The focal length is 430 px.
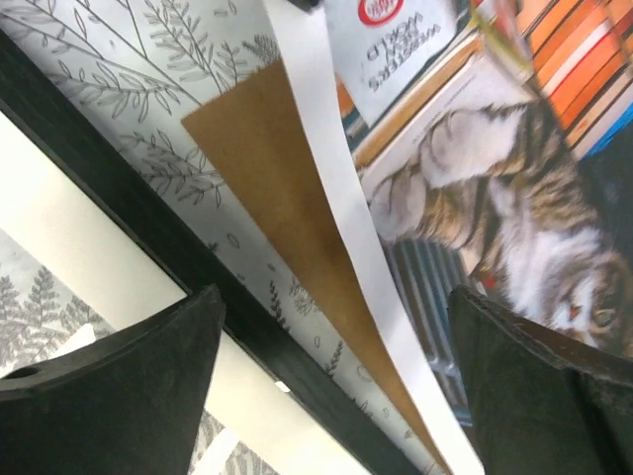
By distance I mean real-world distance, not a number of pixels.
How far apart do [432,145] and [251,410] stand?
0.147 meters

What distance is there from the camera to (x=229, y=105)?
17.3cm

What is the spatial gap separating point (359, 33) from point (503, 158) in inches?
3.98

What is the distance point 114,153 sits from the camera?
6.08 inches

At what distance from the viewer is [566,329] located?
0.803 feet

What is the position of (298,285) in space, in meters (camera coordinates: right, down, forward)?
(-0.008, 0.021, 0.186)

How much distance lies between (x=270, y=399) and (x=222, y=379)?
0.073 feet

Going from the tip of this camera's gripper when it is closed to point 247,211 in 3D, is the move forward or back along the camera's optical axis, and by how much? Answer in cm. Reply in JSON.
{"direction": "forward", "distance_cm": 2.8}

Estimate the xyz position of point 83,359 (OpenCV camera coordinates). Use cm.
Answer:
(-4.6, 2.4, 8.6)

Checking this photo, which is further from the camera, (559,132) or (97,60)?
(559,132)

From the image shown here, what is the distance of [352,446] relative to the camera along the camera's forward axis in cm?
18.7

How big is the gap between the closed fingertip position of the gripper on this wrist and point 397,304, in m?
0.064

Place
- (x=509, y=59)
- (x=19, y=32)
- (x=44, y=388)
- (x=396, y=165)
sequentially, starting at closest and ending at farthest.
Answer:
(x=44, y=388)
(x=19, y=32)
(x=396, y=165)
(x=509, y=59)

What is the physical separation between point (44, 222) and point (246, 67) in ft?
0.312

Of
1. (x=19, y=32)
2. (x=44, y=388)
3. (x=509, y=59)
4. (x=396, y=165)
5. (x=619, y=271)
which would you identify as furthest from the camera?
(x=619, y=271)

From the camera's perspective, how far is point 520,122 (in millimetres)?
230

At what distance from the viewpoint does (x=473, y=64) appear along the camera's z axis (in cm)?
21.7

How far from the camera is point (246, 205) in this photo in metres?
0.177

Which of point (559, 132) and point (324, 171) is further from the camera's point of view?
point (559, 132)

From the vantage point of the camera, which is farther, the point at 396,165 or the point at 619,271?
the point at 619,271

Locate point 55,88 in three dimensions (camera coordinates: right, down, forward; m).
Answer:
(-0.088, -0.050, 0.148)

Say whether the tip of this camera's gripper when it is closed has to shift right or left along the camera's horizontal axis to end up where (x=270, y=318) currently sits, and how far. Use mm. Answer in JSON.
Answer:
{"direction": "left", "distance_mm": 25}

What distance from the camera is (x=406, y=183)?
0.668 ft

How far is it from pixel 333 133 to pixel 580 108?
0.163 metres

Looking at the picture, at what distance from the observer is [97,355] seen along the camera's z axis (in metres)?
0.088

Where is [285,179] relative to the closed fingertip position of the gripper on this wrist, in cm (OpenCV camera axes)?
(-1.9, -4.4, 3.3)

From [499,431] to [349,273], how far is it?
0.102 metres
